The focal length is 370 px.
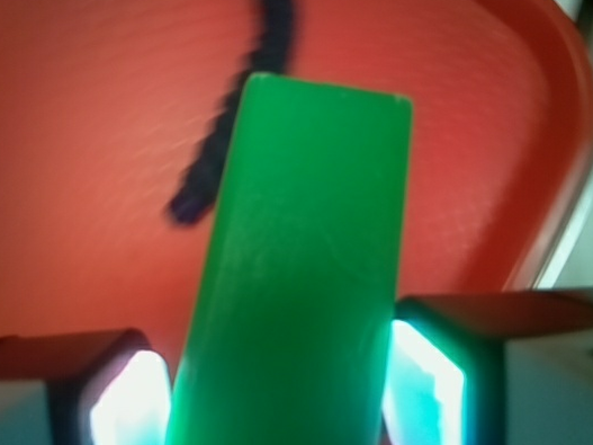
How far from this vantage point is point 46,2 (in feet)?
0.446

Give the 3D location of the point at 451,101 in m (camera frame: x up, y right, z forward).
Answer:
(0.054, 0.070, 0.169)

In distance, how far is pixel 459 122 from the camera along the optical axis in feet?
0.556

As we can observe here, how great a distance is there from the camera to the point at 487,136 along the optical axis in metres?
0.173

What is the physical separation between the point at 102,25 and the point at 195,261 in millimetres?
103

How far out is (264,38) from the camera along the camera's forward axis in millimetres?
152

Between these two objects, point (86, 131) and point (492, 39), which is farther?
point (492, 39)

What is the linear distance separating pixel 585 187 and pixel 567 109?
3.8cm

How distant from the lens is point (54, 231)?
0.453 feet

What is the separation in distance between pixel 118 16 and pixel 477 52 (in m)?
0.159

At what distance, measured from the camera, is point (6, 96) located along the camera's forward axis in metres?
0.134

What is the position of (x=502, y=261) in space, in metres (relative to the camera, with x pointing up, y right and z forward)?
(-0.017, 0.091, 0.166)

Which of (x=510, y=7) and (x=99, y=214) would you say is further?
(x=510, y=7)

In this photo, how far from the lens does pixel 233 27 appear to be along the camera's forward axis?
149 mm

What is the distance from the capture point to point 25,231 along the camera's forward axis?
0.446 feet

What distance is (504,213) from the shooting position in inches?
6.89

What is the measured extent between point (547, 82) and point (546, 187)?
0.055m

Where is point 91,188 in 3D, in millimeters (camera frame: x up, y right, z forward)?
(13, -81, 140)

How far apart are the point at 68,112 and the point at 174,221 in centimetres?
6.0

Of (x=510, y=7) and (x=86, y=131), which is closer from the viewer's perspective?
(x=86, y=131)
